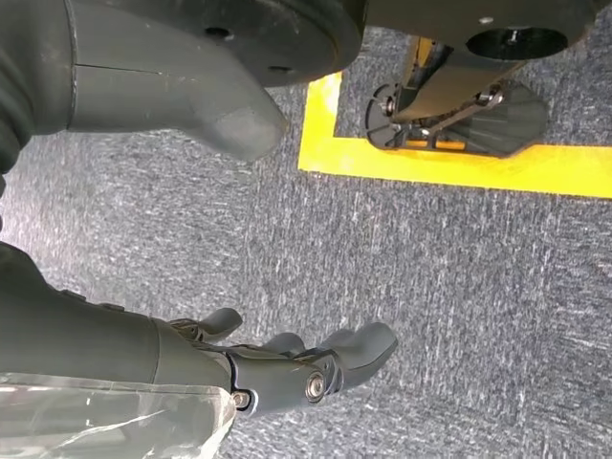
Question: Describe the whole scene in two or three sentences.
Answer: The photo looks down at a speckled carpeted floor, with dark robot parts reaching in from the left and top. A jointed robotic hand is near the bottom, with clear plastic on the arm beside it. A robot's foot rests by a corner of bright marking tape at the upper right.

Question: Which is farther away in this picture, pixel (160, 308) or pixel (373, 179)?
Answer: pixel (160, 308)

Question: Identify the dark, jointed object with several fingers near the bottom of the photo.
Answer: It is a robotic hand.

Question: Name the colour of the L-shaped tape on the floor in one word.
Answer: Yellow

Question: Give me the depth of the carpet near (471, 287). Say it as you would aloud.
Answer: seventy centimetres

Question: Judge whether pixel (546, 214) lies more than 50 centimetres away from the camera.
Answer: yes

